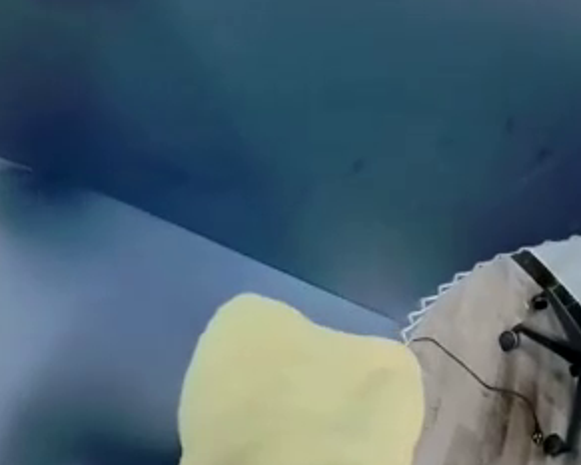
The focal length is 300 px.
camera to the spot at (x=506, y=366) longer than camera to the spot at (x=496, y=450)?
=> yes
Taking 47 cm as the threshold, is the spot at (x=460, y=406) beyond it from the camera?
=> yes
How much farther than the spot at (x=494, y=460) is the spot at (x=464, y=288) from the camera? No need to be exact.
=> around 40 cm
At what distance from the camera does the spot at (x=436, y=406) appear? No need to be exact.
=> around 60 cm
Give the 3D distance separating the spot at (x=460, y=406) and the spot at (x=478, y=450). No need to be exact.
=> around 12 cm
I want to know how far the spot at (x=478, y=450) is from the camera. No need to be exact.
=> around 55 cm
